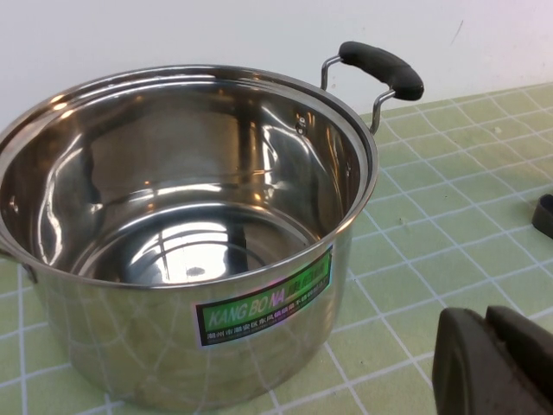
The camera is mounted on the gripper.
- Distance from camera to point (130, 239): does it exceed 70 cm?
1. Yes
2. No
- 2.
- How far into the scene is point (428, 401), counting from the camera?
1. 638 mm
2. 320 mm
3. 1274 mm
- 2.
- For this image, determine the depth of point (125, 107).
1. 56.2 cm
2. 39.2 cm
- 2.
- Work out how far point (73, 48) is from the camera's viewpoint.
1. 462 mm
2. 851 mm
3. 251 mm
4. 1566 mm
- 1.
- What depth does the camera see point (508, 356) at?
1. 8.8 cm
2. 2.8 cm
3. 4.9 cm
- 1.
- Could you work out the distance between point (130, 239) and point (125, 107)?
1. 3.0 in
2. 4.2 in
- 2.
